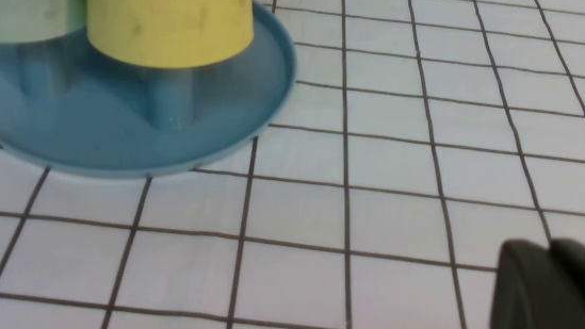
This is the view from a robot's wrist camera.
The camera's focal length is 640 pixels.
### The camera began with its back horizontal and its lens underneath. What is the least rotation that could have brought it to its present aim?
about 44 degrees

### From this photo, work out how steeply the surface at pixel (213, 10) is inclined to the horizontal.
about 73 degrees

